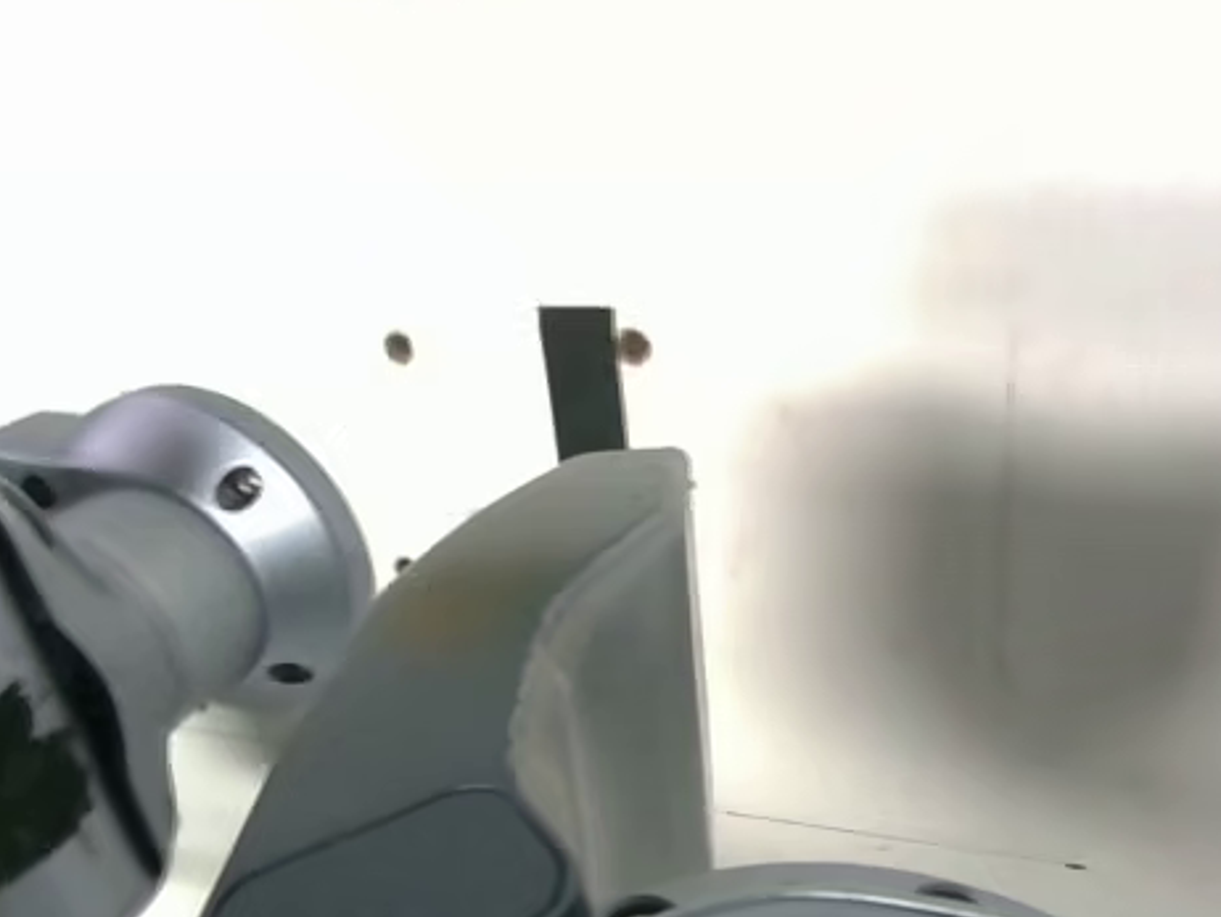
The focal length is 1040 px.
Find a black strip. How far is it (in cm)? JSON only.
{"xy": [585, 384], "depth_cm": 25.6}
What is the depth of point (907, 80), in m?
0.206
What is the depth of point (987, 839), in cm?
28.3
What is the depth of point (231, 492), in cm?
28.2
